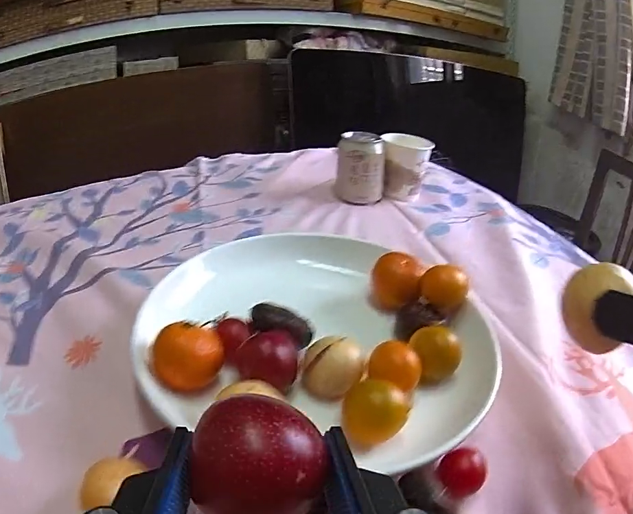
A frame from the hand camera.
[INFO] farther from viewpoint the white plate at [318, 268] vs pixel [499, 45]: Pixel [499, 45].
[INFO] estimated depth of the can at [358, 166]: 552 millimetres.
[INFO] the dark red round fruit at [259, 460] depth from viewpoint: 91 millimetres.
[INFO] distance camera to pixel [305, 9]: 1199 millimetres.
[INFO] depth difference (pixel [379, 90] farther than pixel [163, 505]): 1203 millimetres.
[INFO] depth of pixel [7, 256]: 427 millimetres.
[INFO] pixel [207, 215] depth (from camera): 518 millimetres.
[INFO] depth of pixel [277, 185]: 612 millimetres.
